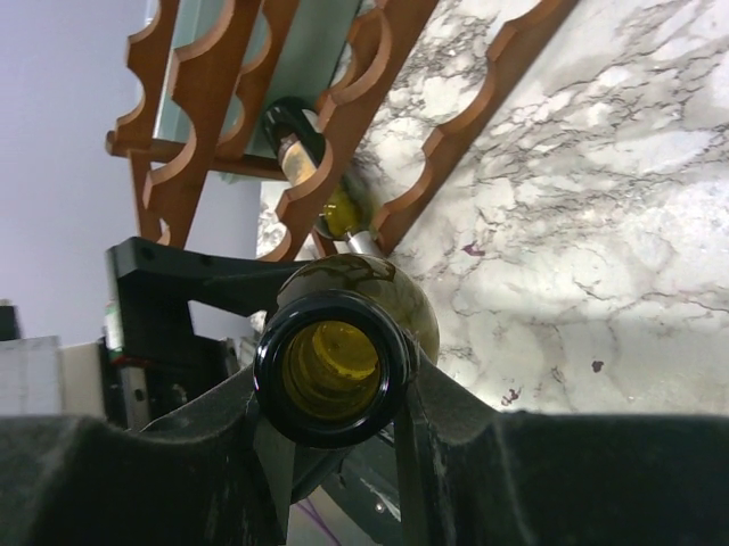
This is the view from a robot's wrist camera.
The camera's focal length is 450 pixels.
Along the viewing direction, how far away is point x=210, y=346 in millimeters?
approx. 275 mm

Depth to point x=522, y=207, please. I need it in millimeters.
approx. 372 mm

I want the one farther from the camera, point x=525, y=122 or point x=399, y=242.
point x=399, y=242

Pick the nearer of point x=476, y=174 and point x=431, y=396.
point x=431, y=396

